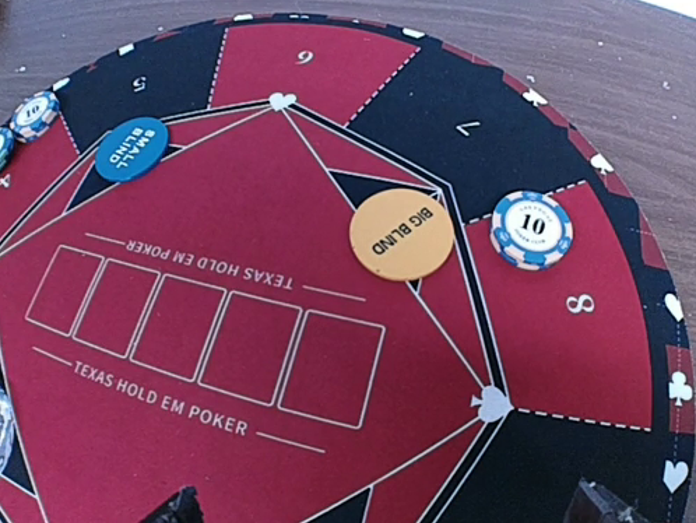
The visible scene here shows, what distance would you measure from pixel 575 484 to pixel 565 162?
16.7cm

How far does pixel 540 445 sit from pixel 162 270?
0.190 m

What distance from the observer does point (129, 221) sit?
23.7cm

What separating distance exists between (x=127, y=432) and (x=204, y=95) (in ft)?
0.663

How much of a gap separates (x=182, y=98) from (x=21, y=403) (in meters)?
0.203

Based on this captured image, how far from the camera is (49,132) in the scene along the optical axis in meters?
0.279

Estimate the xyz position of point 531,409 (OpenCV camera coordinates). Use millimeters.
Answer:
(76, 61, 181)

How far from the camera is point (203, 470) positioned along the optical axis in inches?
6.97

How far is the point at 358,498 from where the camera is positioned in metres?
0.169

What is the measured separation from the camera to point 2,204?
9.94 inches

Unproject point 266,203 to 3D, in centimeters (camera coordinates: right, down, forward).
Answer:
(-4.1, -2.9, 23.6)

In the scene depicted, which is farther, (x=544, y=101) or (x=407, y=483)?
(x=544, y=101)

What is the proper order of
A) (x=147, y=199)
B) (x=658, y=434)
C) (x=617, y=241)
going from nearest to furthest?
(x=658, y=434)
(x=617, y=241)
(x=147, y=199)

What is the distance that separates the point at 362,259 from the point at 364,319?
28 millimetres

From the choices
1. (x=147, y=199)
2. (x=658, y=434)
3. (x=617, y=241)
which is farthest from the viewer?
(x=147, y=199)

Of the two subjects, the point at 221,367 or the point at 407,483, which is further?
the point at 221,367

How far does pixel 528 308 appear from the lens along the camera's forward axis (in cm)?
20.2

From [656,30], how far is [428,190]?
0.929 ft

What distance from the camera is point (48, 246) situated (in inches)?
9.20

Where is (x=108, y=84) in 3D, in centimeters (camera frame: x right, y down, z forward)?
(-17.4, -12.6, 29.6)

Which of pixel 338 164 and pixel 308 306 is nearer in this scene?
pixel 308 306

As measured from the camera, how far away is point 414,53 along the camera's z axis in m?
0.287

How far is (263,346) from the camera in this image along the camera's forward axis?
0.201m
